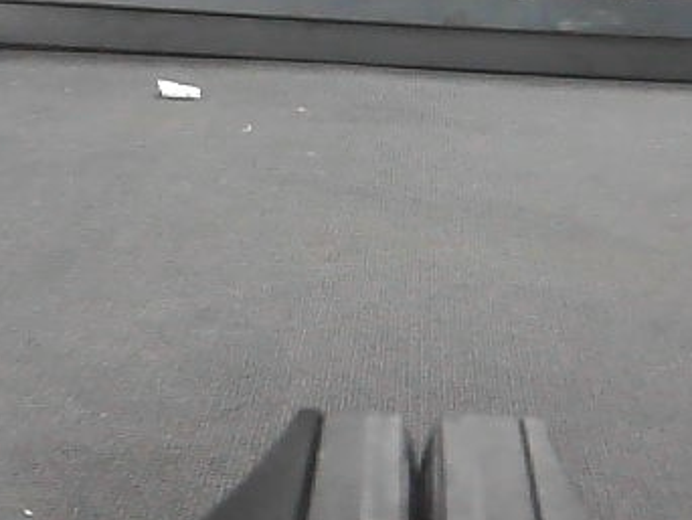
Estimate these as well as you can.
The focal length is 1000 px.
<question>Find the real distance, not the image one, between point [128, 510] and point [371, 156]. (Unit: centimeters)</question>
<answer>40.5 centimetres</answer>
<question>Of the two, point [488, 361] and point [128, 510], which one is farther back?</question>
<answer>Point [488, 361]</answer>
<question>Does point [371, 156] appear deeper in the image than point [229, 310]? Reply YES or NO.</question>
<answer>YES</answer>
<question>Give the 3D distance separating point [686, 233] and point [488, 361]. (Unit: centimeters)</question>
<answer>21.0 centimetres</answer>
<question>How much farther than point [686, 233] is point [458, 53] from the camera? (Unit: centimeters)</question>
<answer>35.4 centimetres</answer>
<question>How far is point [351, 377] from me, looking through this camera? (Unit: centimeters)</question>
<answer>41.3 centimetres</answer>
<question>Please compute the straight-line distance between point [351, 377] and point [458, 53]. (Unit: centimeters)</question>
<answer>58.1 centimetres</answer>
